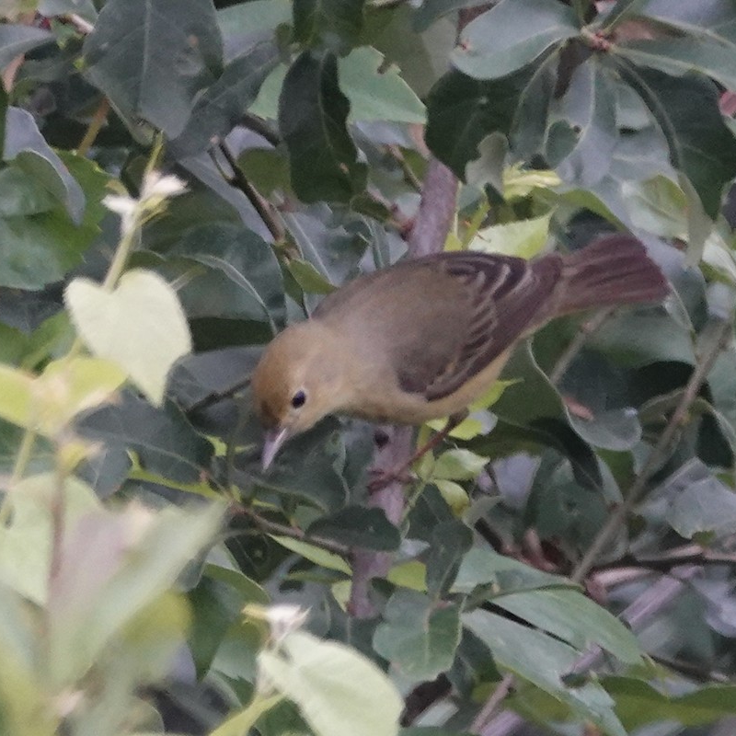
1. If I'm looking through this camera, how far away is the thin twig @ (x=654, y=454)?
557 mm
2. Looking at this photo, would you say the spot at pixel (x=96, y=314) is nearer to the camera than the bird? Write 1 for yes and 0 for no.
1
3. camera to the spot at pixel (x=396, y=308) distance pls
756 mm
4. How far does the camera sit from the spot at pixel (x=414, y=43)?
584 mm
